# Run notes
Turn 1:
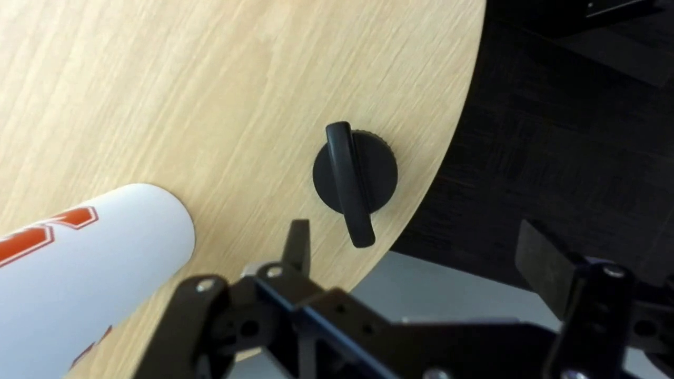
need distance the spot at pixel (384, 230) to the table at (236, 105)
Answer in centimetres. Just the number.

16.5

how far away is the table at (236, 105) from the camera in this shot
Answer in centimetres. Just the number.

32.1

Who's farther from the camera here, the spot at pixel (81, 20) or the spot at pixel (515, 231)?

spot at pixel (515, 231)

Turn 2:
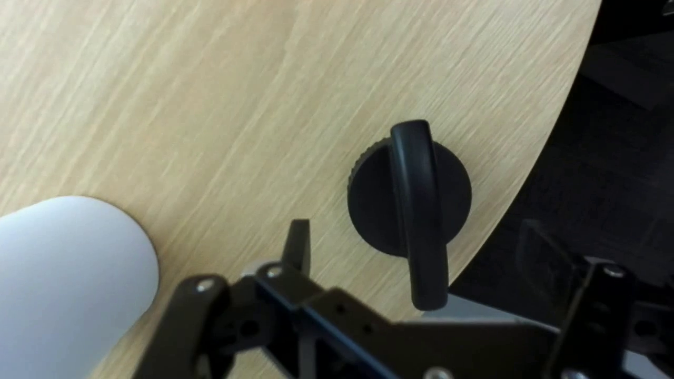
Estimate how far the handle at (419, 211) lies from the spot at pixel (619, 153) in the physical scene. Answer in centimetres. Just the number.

107.5

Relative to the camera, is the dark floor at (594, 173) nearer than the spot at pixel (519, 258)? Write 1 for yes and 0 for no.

0

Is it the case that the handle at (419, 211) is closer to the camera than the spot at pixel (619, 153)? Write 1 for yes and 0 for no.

1

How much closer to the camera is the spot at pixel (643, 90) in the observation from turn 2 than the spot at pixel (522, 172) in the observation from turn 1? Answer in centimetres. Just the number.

19.7

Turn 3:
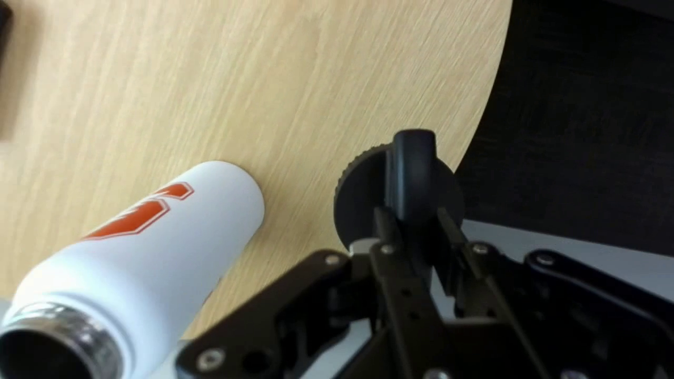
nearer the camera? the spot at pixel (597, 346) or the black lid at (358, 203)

spot at pixel (597, 346)

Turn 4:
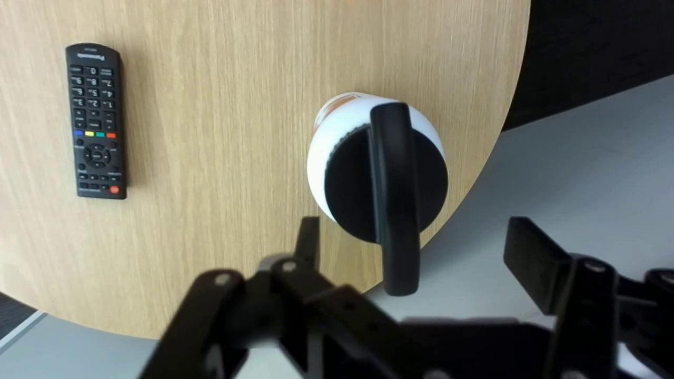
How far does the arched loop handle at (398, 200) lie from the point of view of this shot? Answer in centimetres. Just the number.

16.8

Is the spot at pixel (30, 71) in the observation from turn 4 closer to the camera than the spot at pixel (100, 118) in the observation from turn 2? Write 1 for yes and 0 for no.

0

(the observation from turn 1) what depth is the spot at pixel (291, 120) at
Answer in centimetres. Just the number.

31.9

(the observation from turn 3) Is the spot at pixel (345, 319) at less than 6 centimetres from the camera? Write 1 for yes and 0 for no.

0

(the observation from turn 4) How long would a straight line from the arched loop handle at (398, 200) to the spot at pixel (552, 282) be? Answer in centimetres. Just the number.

6.6

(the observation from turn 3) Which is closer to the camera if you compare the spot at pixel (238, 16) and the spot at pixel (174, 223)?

spot at pixel (174, 223)

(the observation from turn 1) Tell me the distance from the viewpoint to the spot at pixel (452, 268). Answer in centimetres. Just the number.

106.4

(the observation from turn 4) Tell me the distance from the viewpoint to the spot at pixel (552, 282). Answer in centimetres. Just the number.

12.8

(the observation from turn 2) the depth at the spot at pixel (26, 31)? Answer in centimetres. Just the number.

20.7

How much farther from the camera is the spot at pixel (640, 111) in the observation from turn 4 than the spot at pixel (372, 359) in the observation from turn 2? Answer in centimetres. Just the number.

85.2

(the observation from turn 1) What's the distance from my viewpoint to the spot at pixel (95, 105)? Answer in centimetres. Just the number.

33.2

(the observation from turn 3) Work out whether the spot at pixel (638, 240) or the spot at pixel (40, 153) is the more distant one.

spot at pixel (638, 240)

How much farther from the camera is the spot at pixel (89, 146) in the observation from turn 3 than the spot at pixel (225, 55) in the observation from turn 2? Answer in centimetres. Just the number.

18.7

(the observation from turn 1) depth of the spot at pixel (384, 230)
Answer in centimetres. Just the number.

33.8

